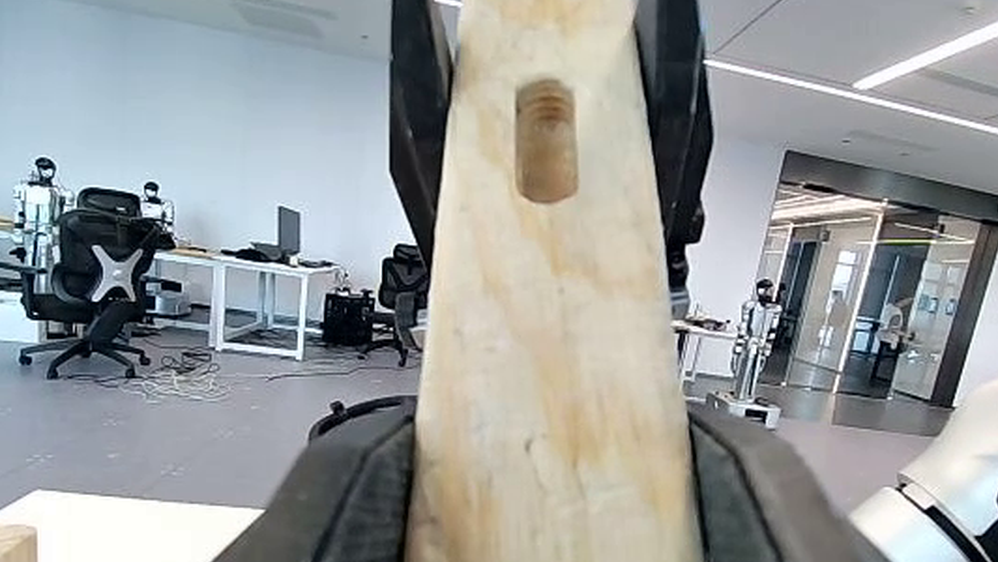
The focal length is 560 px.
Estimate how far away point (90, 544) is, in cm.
54.1
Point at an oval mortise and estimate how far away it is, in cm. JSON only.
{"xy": [547, 152], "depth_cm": 10.4}
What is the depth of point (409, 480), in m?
0.079
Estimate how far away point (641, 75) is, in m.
0.107
